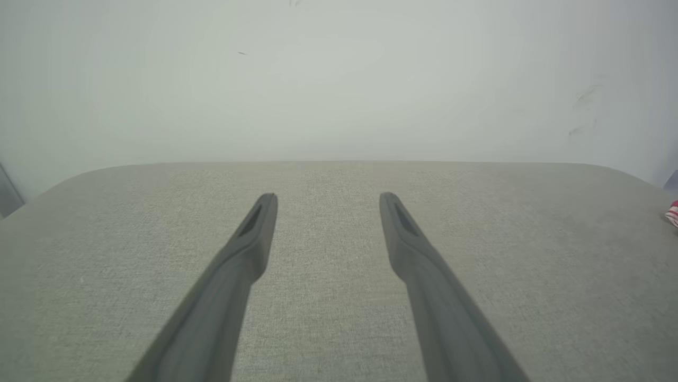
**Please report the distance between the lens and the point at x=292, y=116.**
Around 593 millimeters.

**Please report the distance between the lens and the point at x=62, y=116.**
Around 552 millimeters.

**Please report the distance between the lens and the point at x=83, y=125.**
Around 567 millimeters.

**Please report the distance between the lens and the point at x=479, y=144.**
Around 670 millimeters.

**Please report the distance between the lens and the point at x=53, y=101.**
Around 536 millimeters.

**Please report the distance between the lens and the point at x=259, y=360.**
Around 178 millimeters.

